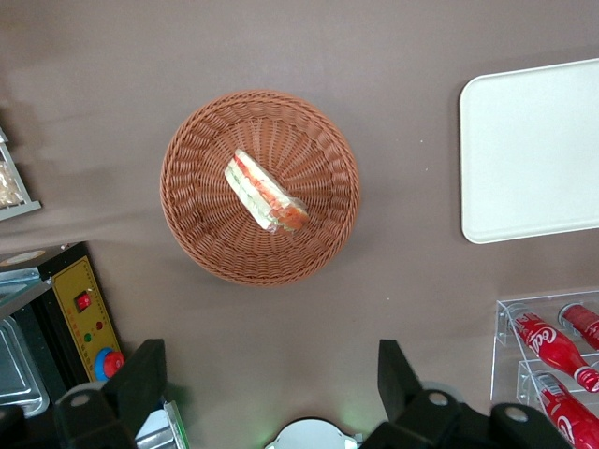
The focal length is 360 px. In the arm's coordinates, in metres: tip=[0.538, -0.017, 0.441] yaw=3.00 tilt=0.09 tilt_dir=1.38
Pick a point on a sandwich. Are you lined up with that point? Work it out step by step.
Sandwich: at (264, 193)
Spot straight below the gripper: (292, 206)
Offset right in the picture ~ -0.038 m
Offset up in the picture ~ 0.016 m
Picture right, in the arm's axes = (cos(yaw), sin(yaw)) = (cos(3.00), sin(3.00)) = (-0.990, 0.141)
Picture up, in the arm's axes = (-sin(yaw), cos(yaw)) = (-0.141, -0.990)
Move = offset right * picture right + offset up * picture up = -0.038 * (-0.990, 0.141) + 0.016 * (-0.141, -0.990) = (0.035, -0.021) m
New position = tip + move = (0.538, -0.017) + (0.035, -0.021) = (0.573, -0.038) m
Distance to move = sqrt(0.035**2 + (-0.021)**2) = 0.041 m
Lined up (within 0.02 m)? 0.041 >= 0.02, so no
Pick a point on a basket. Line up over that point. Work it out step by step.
Basket: at (197, 224)
Spot straight below the gripper: (292, 206)
Offset right in the picture ~ -0.155 m
Offset up in the picture ~ -0.047 m
Picture right, in the arm's axes = (cos(yaw), sin(yaw)) = (cos(3.00), sin(3.00)) = (-0.990, 0.141)
Picture up, in the arm's axes = (-sin(yaw), cos(yaw)) = (-0.141, -0.990)
Move = offset right * picture right + offset up * picture up = -0.155 * (-0.990, 0.141) + (-0.047) * (-0.141, -0.990) = (0.160, 0.025) m
New position = tip + move = (0.538, -0.017) + (0.160, 0.025) = (0.698, 0.008) m
Distance to move = sqrt(0.160**2 + 0.025**2) = 0.162 m
Lined up before moving (within 0.02 m)? 0.162 >= 0.02, so no
